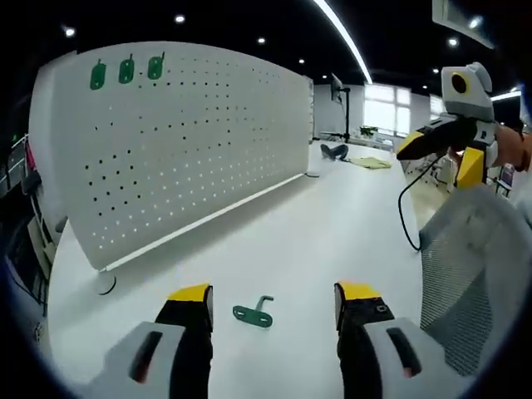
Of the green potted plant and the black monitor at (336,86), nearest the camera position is the black monitor.
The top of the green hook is 2.4 centimetres above the work surface.
